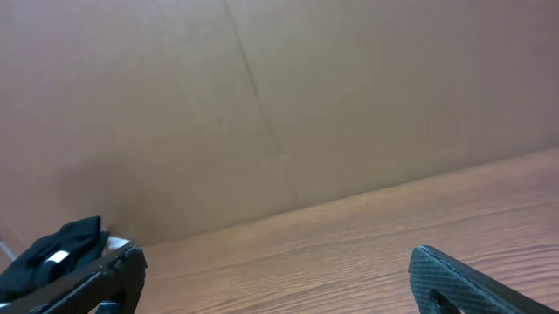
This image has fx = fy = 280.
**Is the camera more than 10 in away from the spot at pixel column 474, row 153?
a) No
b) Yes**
b

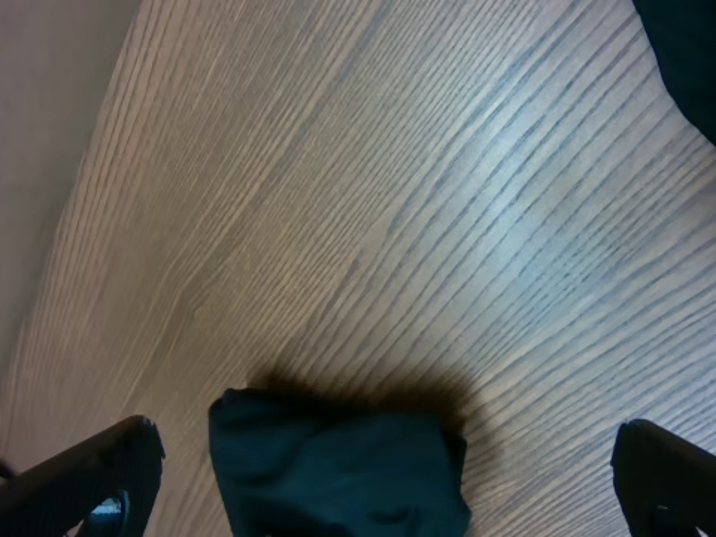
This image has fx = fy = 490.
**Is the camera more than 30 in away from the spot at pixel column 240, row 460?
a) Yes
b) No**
b

